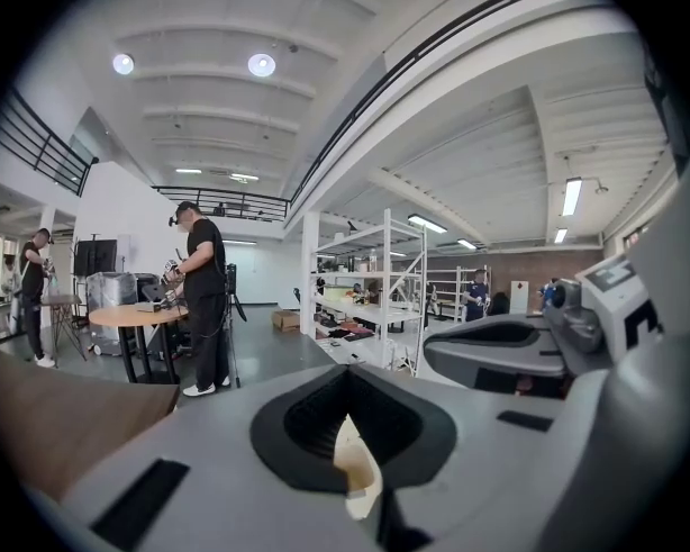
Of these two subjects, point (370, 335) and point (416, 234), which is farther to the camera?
point (370, 335)

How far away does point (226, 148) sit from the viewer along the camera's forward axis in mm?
4353

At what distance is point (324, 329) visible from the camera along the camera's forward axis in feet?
7.929

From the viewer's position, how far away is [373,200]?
2.978m

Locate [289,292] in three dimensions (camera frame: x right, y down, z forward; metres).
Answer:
(-1.976, 0.598, 5.863)

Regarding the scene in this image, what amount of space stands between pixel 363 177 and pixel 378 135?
2.005ft

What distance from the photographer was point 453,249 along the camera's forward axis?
16.469 ft

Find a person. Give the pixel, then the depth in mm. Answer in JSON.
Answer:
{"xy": [202, 295], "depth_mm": 1087}

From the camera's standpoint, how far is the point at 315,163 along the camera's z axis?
10.248 ft

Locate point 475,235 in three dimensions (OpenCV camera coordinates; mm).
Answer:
(3393, -1066, 3737)

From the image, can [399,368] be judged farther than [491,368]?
Yes

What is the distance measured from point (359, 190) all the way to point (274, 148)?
4.398 metres

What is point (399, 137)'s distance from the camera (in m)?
1.247

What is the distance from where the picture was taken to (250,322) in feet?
11.250

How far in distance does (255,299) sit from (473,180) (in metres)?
6.280

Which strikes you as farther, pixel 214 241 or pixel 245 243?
pixel 245 243

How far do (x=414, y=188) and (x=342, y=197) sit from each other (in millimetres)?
1253

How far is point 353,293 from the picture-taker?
2.376m

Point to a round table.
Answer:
(135, 314)
